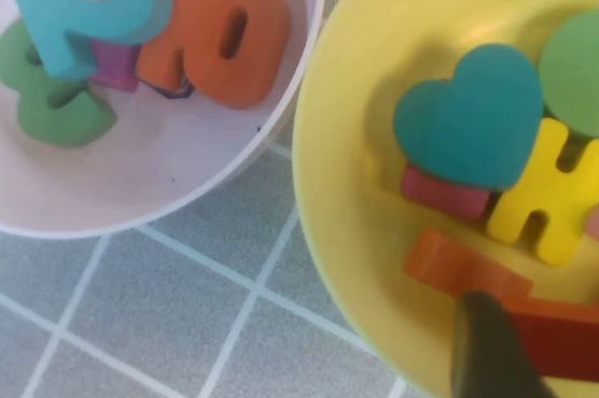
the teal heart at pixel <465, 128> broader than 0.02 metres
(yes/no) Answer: yes
